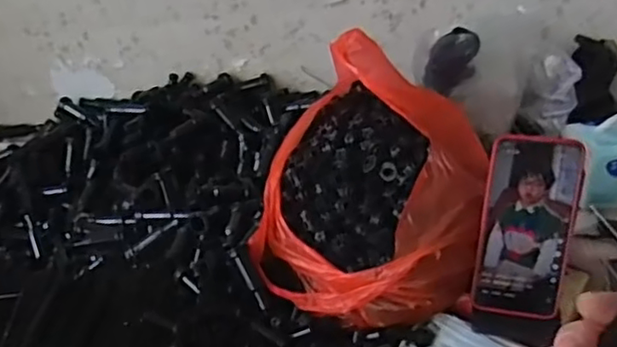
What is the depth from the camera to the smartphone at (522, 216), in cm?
57.1
